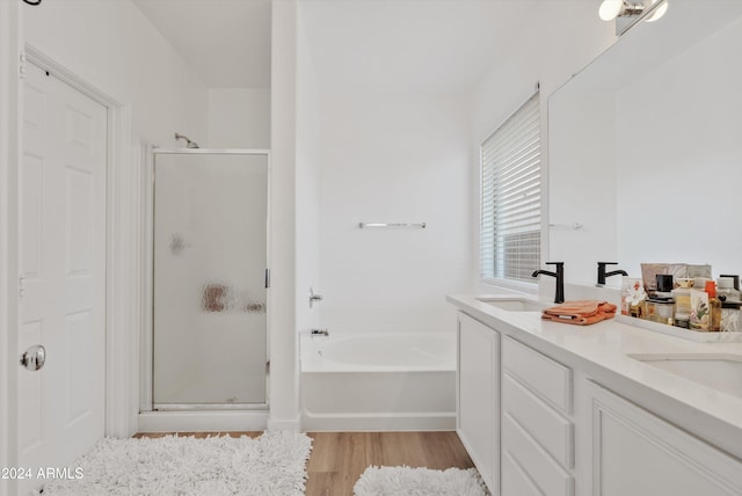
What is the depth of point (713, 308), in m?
1.068
